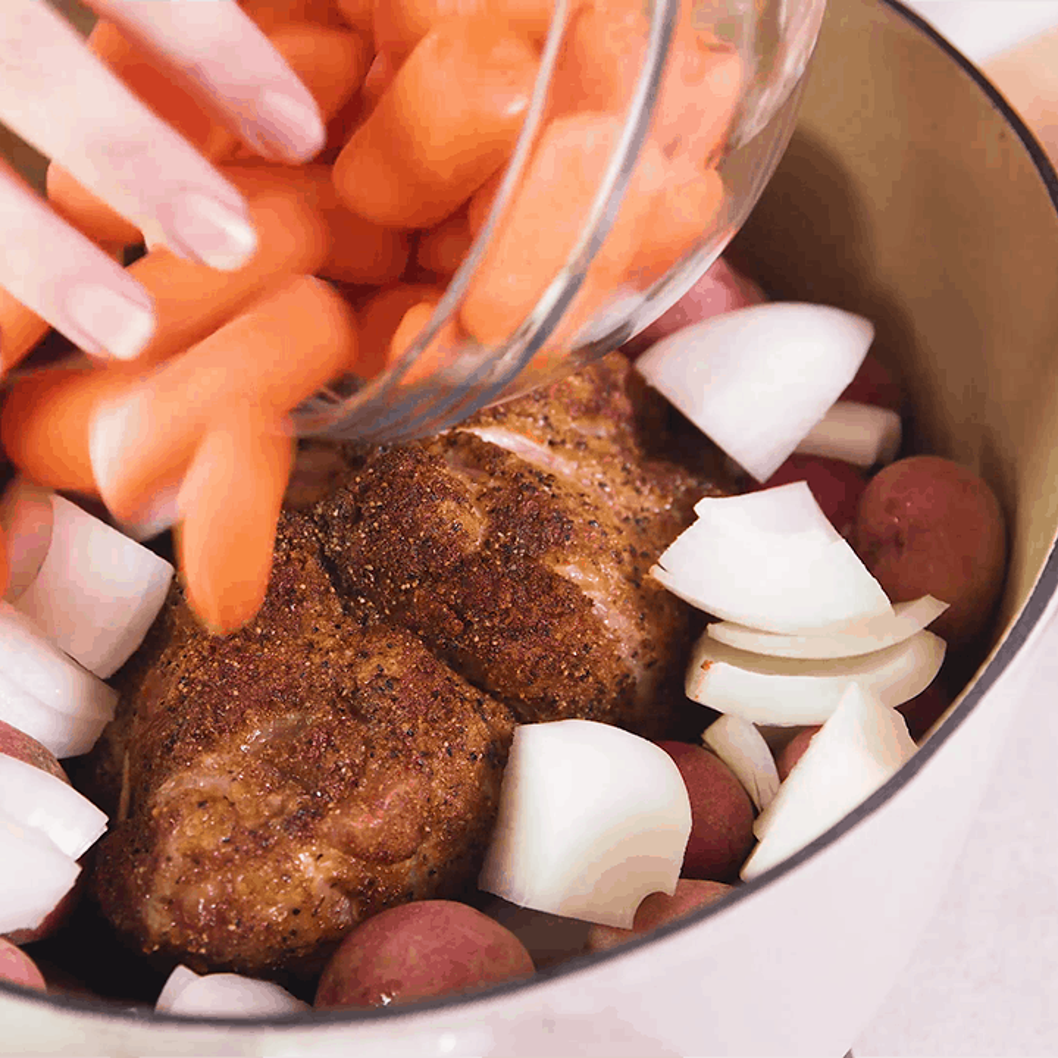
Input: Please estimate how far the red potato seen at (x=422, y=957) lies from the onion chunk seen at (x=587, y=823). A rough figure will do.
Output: roughly 5cm
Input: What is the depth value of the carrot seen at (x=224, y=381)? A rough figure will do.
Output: Maybe 41cm.
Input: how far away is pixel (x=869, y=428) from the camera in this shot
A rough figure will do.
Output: Somewhere near 51cm.
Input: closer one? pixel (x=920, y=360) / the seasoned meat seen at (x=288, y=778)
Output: The seasoned meat seen at (x=288, y=778) is closer.
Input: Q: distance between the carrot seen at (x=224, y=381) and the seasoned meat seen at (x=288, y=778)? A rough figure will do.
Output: The distance is about 9cm.
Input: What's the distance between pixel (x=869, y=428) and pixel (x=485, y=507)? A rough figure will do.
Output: Roughly 11cm in a straight line.
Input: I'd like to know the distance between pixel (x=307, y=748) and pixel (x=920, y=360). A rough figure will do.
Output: About 19cm apart.
